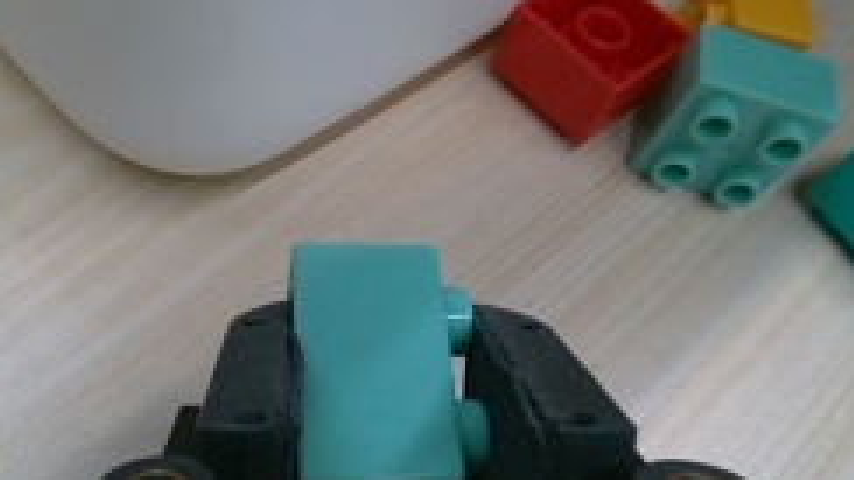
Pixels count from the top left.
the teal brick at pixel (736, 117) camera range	16 cm.
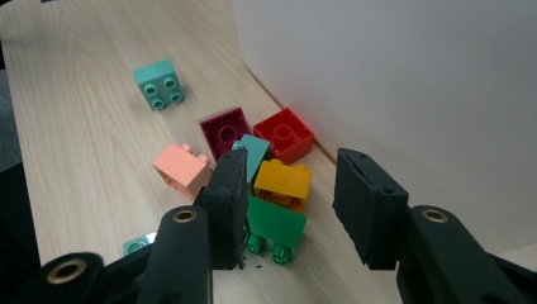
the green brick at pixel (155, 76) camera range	22 cm.
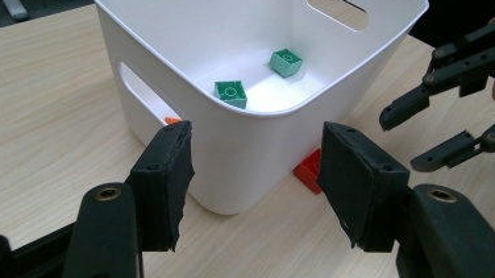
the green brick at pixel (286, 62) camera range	37 cm.
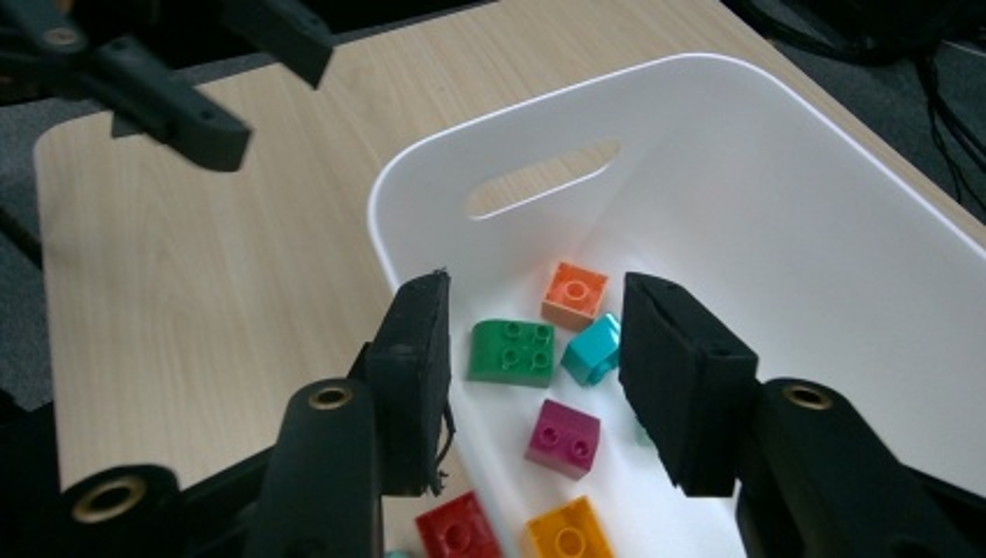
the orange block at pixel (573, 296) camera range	30 cm.
